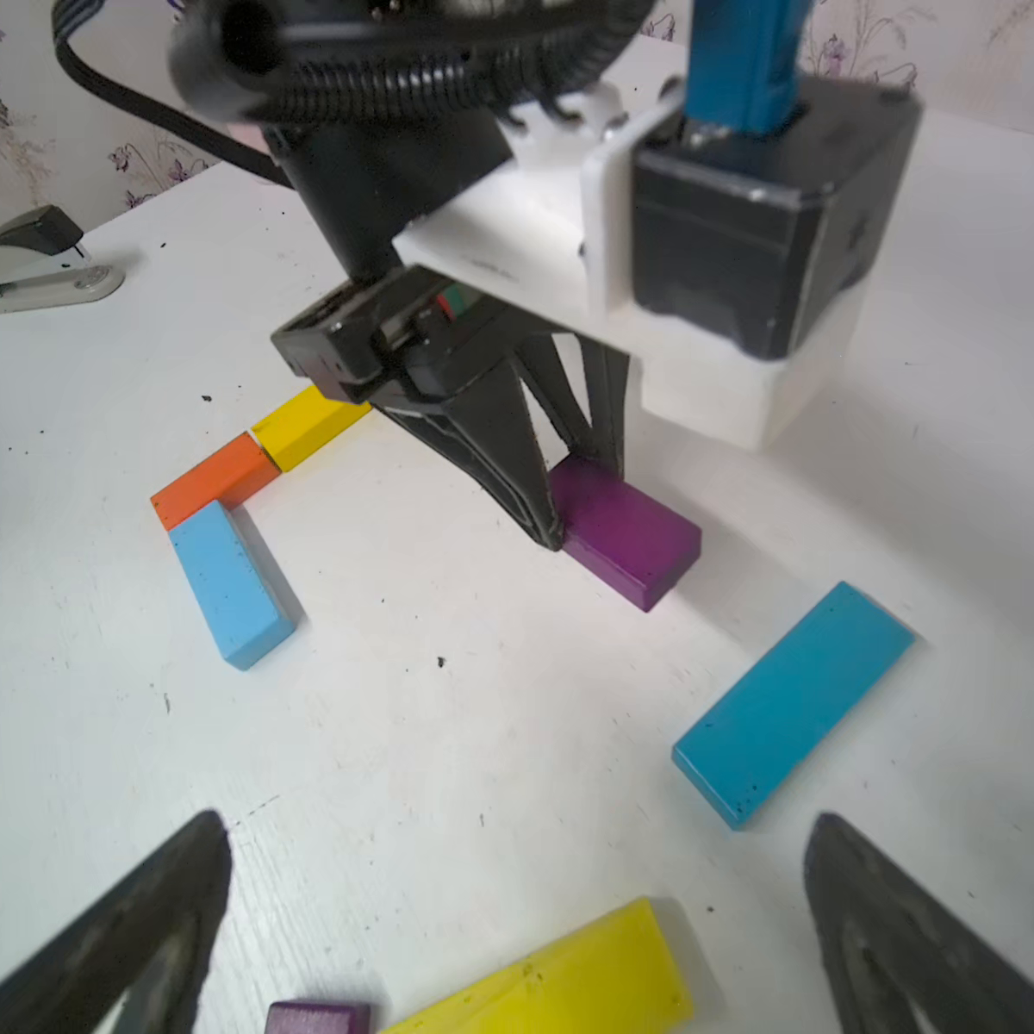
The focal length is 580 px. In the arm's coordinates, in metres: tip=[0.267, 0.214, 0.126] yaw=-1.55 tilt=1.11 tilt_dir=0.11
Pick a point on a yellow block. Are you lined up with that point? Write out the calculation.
Yellow block: at (604, 981)
Where the gripper would land if lowered straight down: (565, 910)
Error right in the image ≈ 0.012 m
Error up in the image ≈ -0.017 m
Image right, in the arm's axes = (cos(yaw), sin(yaw)) = (cos(-1.55), sin(-1.55)) = (0.021, -1.000)
Image up, in the arm's axes = (-sin(yaw), cos(yaw)) = (1.000, 0.021)
Move = error right × image right + error up × image up = 0.012 × (0.021, -1.000) + (-0.017) × (1.000, 0.021) = (-0.017, -0.012) m
Target = tip + move = (0.267, 0.214) + (-0.017, -0.012) = (0.250, 0.202) m
Length of the move = √((-0.017)² + (-0.012)²) = 0.021 m
Lined up (within 0.02 m)? 0.021 ≥ 0.02, so no
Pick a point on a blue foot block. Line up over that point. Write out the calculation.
Blue foot block: at (753, 738)
Where the gripper would land if lowered straight down: (565, 910)
Error right in the image ≈ 0.067 m
Error up in the image ≈ 0.045 m
Image right, in the arm's axes = (cos(yaw), sin(yaw)) = (cos(-1.55), sin(-1.55)) = (0.021, -1.000)
Image up, in the arm's axes = (-sin(yaw), cos(yaw)) = (1.000, 0.021)
Move = error right × image right + error up × image up = 0.067 × (0.021, -1.000) + 0.045 × (1.000, 0.021) = (0.046, -0.066) m
Target = tip + move = (0.267, 0.214) + (0.046, -0.066) = (0.313, 0.148) m
Length of the move = √(0.046² + (-0.066)²) = 0.080 m
Lined up to begin with (within 0.02 m)? 0.080 ≥ 0.02, so no
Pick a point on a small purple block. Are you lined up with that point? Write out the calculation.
Small purple block: at (632, 540)
Where the gripper would land if lowered straight down: (565, 910)
Error right in the image ≈ 0.033 m
Error up in the image ≈ 0.097 m
Image right, in the arm's axes = (cos(yaw), sin(yaw)) = (cos(-1.55), sin(-1.55)) = (0.021, -1.000)
Image up, in the arm's axes = (-sin(yaw), cos(yaw)) = (1.000, 0.021)
Move = error right × image right + error up × image up = 0.033 × (0.021, -1.000) + 0.097 × (1.000, 0.021) = (0.098, -0.031) m
Target = tip + move = (0.267, 0.214) + (0.098, -0.031) = (0.365, 0.183) m
Length of the move = √(0.098² + (-0.031)²) = 0.103 m
Lined up (within 0.02 m)? 0.103 ≥ 0.02, so no
